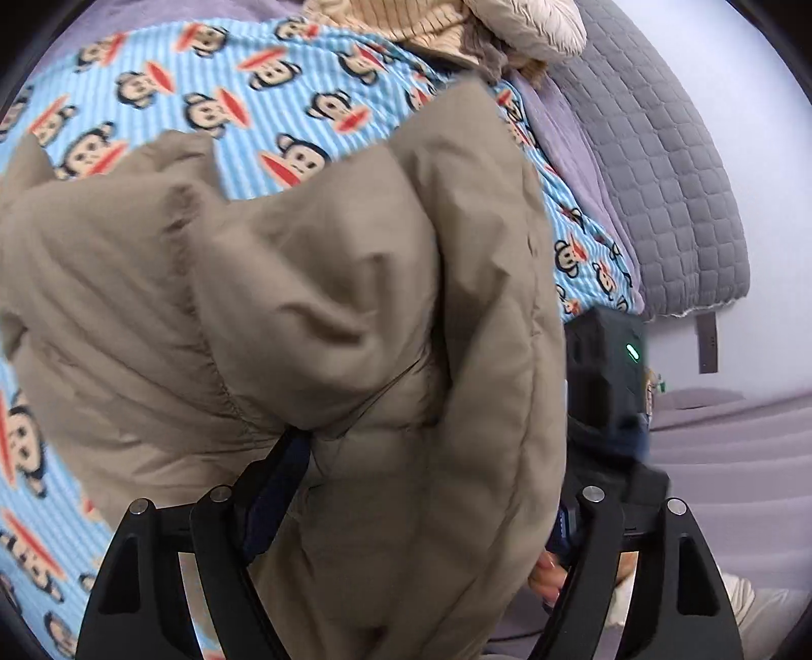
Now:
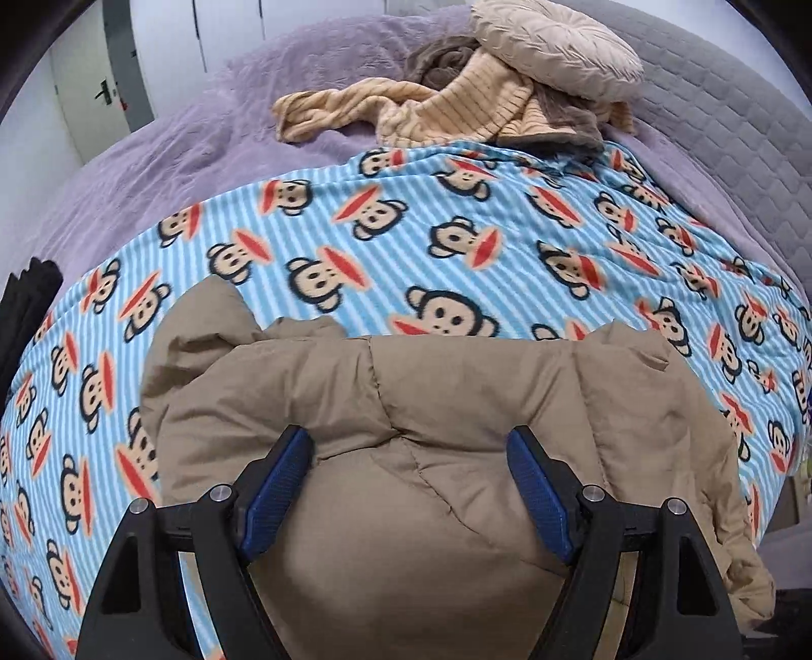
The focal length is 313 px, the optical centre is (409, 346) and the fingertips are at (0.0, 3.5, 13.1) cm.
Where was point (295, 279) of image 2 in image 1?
[189, 110]
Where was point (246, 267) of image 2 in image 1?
[150, 94]
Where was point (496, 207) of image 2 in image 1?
[375, 93]
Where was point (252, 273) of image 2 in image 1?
[154, 100]
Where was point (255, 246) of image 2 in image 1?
[162, 78]
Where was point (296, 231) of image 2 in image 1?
[201, 70]
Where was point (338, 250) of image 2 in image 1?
[232, 93]
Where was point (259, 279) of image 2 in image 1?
[159, 106]
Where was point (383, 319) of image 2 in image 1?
[254, 152]
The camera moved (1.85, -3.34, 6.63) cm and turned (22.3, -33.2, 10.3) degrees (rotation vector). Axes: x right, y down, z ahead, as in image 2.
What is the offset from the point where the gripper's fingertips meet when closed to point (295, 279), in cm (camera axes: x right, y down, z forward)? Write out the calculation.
Match in image 1: (189, 110)
Lens distortion: too large to triangulate
Estimated depth ≈ 26.4 cm
Right of the camera ≈ -10.3 cm
Down from the camera ≈ -5.9 cm
From the fingertips = (right, down, depth) - fingertips = (-10.3, -5.9, 26.4) - (0.0, 3.5, 13.1) = (-10.3, -9.4, 13.3) cm
Between the fingers? no
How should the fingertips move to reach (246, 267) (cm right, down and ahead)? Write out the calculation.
Match in image 1: (150, 94)
Lens distortion: too large to triangulate
Estimated depth ≈ 27.1 cm
Right of the camera ≈ -16.1 cm
Down from the camera ≈ -7.7 cm
From the fingertips = (right, down, depth) - fingertips = (-16.1, -7.7, 27.1) - (0.0, 3.5, 13.1) = (-16.1, -11.2, 14.0) cm
Between the fingers? no
